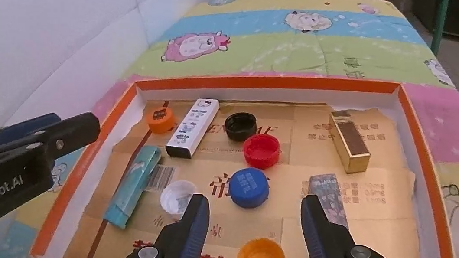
Please determine how far apart the gold box @ 352,149 and the red cap @ 260,149 are.
(A) 16 centimetres (B) 4 centimetres (C) 8 centimetres
C
will need to grip the blue cap @ 248,186, how wide is it
3 centimetres.
Estimate how far from the lens the red cap @ 260,149 is.
(A) 23 centimetres (B) 14 centimetres (C) 58 centimetres (D) 37 centimetres
A
